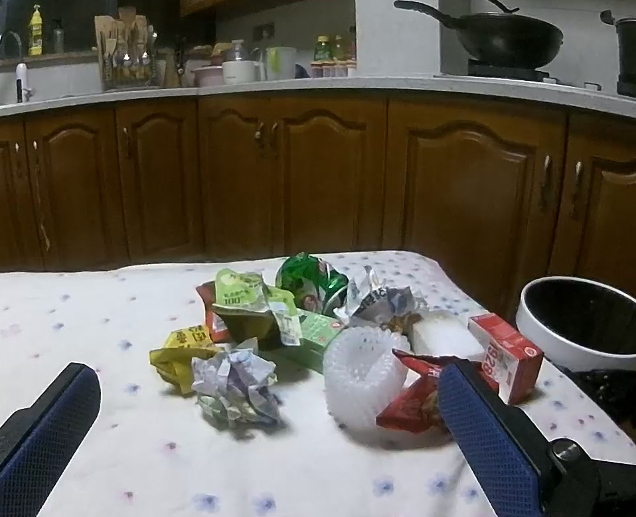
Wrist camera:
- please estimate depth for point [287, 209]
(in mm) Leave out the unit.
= 1323
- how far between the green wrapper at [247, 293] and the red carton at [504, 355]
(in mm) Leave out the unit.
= 246
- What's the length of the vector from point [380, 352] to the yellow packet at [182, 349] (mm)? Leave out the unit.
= 159
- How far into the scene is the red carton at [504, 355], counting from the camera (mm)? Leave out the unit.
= 323
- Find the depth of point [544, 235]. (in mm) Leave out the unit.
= 780
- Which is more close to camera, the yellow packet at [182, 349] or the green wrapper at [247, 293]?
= yellow packet
